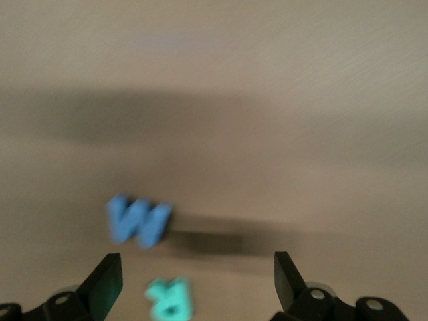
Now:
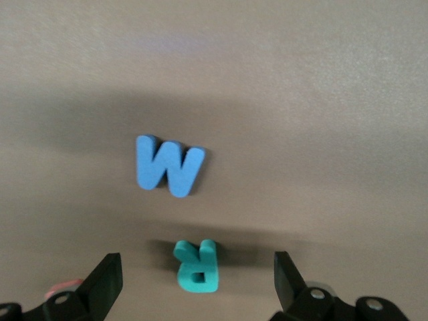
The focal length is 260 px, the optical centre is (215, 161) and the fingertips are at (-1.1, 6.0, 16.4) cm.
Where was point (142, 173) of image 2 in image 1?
[113, 230]
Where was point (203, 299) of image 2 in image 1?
out of view
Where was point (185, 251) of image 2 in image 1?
[158, 290]
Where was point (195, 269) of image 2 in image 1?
[167, 305]
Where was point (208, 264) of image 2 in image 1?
[180, 299]
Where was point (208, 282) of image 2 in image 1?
[181, 313]
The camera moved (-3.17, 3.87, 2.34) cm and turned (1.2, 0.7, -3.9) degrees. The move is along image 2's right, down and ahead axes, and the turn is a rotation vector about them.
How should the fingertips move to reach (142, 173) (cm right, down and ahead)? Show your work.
In image 1: (113, 230)
Lens distortion: small
Corrected for the turn = (113, 230) rotated by (-1.2, -0.7, 3.9) degrees = (104, 229)
Disparity in y = 229 - 173 = 56 px
Pixels from centre = 229 - 161 = 68 px
Depth = (focal length * move down - pixels from centre * move ahead) / disparity = (260 * 3.87 - 68 * 2.34) / 56 = (1006.2 - 159.12) / 56 = 847.08 / 56 = 15.1 cm
Right of the camera = (x - centre x) * depth / focal length = (142 - 215) * 15.1 / 260 = -4.2 cm
Down from the camera = (y - centre y) * depth / focal length = (173 - 161) * 15.1 / 260 = 0.7 cm
Offset = (right, down, depth) - fingertips = (-4.2, 0.7, 15.1) - (-1.1, 6.0, 16.4) = (-3.1, -5.3, -1.3) cm
Would closing now pinch that exact spot? no
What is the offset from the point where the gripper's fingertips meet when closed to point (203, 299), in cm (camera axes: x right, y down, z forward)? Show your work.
In image 1: out of view, so can't triangulate
Depth ≈ 17.8 cm
Right of the camera ≈ -0.8 cm
Down from the camera ≈ 9.6 cm
Offset = (right, down, depth) - fingertips = (-0.8, 9.6, 17.8) - (-1.1, 6.0, 16.4) = (0.3, 3.6, 1.4) cm
Would closing now pinch that exact spot? no
